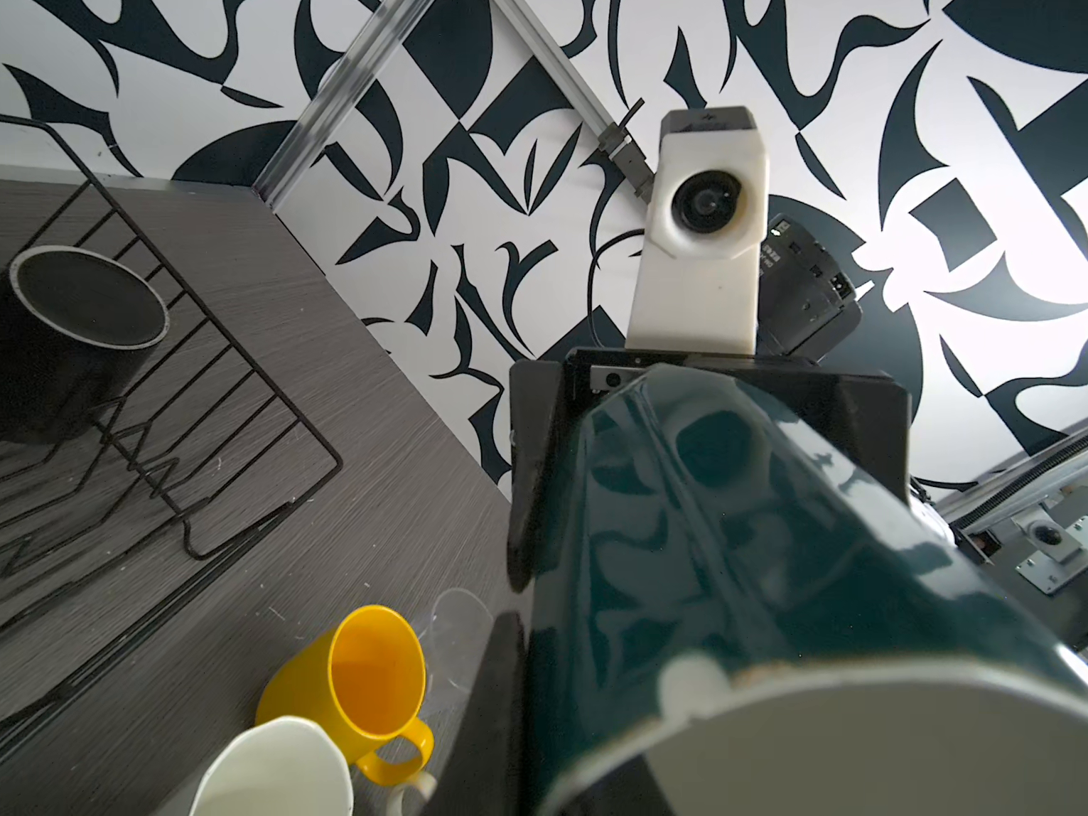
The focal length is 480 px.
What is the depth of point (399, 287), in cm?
81.5
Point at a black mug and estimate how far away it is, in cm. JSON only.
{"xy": [66, 328], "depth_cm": 28.0}
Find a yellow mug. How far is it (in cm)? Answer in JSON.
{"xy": [369, 699], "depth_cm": 36.9}
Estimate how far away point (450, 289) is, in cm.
80.1
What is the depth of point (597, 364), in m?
0.187
